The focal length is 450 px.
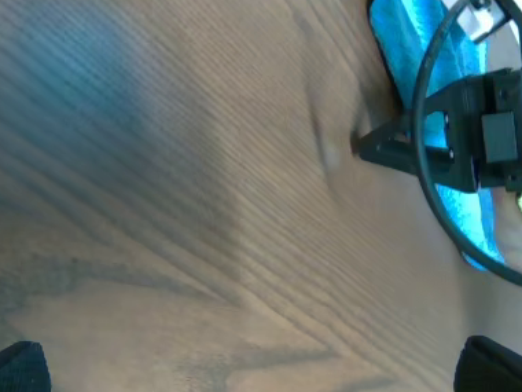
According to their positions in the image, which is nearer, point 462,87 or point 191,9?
point 191,9

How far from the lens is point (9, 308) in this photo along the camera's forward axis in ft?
0.507

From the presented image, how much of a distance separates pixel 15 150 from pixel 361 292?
9.42 inches

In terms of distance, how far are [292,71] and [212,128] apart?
0.079 meters

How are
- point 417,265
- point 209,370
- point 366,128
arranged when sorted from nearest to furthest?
1. point 209,370
2. point 366,128
3. point 417,265

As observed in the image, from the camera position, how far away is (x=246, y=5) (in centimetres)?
25.5

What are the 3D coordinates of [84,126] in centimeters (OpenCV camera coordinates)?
(-7.2, -2.9, 18.0)

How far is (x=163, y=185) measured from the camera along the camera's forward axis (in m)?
0.205

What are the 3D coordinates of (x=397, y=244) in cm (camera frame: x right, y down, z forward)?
(10.8, 3.8, 35.8)

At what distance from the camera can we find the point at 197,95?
22.4 cm

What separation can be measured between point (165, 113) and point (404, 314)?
25.4cm

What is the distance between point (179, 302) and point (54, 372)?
0.200 feet

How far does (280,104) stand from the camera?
26.9 cm

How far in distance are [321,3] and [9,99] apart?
0.222 metres

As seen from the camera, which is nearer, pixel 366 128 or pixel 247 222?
pixel 247 222

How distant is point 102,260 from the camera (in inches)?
7.11

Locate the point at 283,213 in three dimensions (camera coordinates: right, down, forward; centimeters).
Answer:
(1.3, 1.1, 26.3)

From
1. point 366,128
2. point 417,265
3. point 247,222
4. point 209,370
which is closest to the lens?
point 209,370

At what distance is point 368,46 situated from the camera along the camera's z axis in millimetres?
349

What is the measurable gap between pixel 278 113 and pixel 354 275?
125 millimetres

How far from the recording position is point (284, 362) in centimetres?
25.4

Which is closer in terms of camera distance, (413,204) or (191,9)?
(191,9)

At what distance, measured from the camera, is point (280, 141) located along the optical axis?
0.874ft
